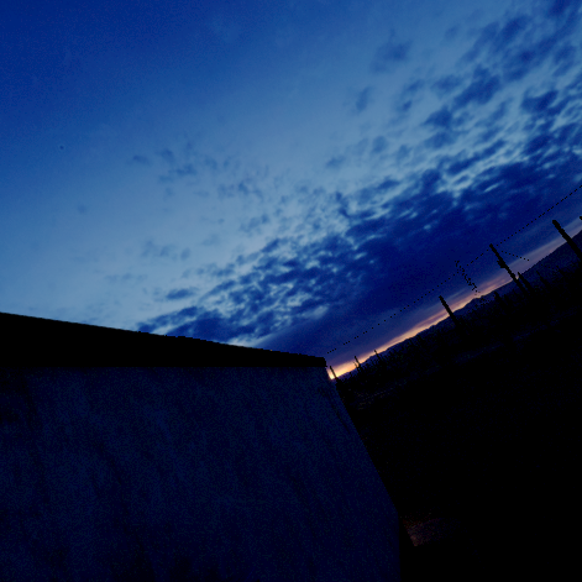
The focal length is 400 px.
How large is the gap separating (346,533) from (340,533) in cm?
30

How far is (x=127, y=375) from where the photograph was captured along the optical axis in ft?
9.24

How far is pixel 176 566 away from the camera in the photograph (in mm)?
2352

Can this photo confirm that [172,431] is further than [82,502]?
Yes

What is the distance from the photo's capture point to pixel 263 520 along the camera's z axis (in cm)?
360

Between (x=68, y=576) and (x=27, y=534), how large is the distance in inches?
10.7

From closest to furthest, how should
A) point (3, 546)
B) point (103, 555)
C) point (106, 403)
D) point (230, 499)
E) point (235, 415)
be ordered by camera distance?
point (3, 546) < point (103, 555) < point (106, 403) < point (230, 499) < point (235, 415)

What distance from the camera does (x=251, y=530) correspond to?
3.32 meters

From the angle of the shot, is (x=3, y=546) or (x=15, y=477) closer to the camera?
(x=3, y=546)

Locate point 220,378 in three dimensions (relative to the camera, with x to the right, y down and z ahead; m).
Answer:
(-0.77, 0.98, 4.27)

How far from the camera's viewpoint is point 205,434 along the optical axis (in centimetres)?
341

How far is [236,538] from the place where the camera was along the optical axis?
10.1 ft

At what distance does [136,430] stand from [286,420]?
3285 mm

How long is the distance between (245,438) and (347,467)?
14.1ft

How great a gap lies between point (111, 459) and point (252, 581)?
1.05 m

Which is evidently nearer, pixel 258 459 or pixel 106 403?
pixel 106 403

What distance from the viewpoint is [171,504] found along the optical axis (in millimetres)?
2572

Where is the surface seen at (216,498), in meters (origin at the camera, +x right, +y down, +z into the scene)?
(-0.58, 1.63, 3.09)

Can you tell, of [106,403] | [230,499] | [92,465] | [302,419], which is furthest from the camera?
[302,419]

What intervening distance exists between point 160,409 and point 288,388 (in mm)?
3807

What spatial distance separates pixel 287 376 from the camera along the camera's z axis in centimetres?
691

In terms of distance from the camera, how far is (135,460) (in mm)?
2469

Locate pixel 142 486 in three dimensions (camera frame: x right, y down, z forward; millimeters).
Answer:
(-909, 1208, 2419)
